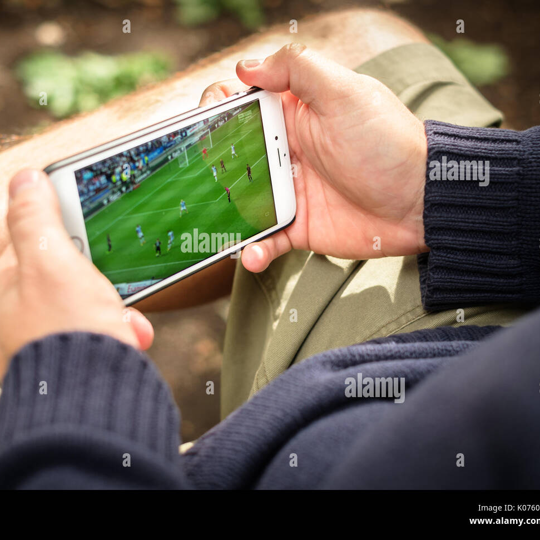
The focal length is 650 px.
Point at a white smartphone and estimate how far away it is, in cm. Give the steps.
Location: (179, 192)
Edge pixels: (73, 240), (286, 144)
Size in pixels = √((286 - 73)² + (240 - 144)²) = 234 px
Physical size ≈ 14.5 cm
Depth = focal length · physical size / size in pixels = 650 · 14.5 / 234 = 40.3 cm
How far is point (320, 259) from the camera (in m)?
0.449
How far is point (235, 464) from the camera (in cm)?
30.8
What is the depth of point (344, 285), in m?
0.432
